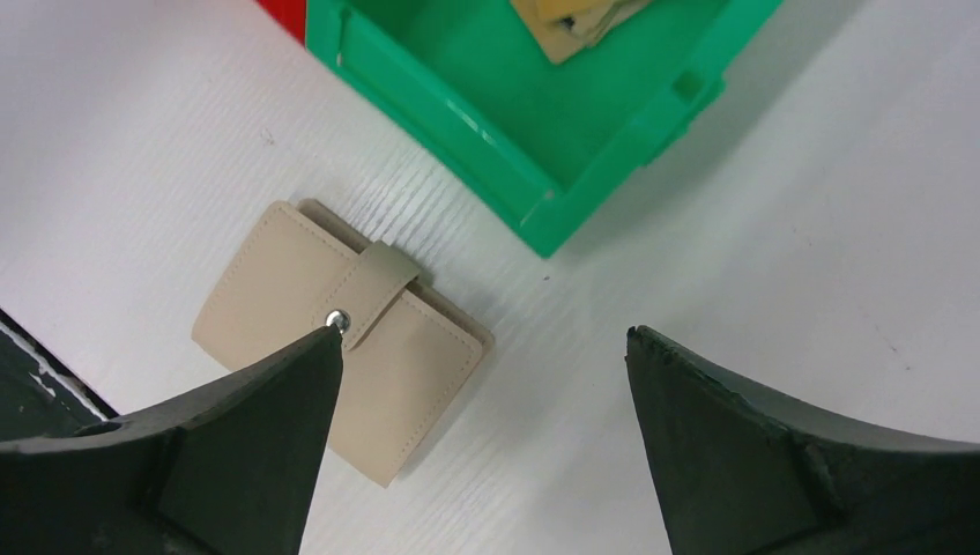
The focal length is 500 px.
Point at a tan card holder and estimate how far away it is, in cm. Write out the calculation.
Position in the image: (307, 272)
Edges: (237, 254), (444, 409)
Size in pixels = sqrt((444 - 237)**2 + (409 - 254)**2) = 259 px
Actual size ~ 10.4 cm
Depth = focal length * actual size / size in pixels = 500 * 10.4 / 259 = 20.1 cm
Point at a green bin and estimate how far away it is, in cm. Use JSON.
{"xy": [542, 130], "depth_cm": 20.5}
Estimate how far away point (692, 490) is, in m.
0.10
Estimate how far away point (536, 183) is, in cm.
16.4
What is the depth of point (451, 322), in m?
0.20
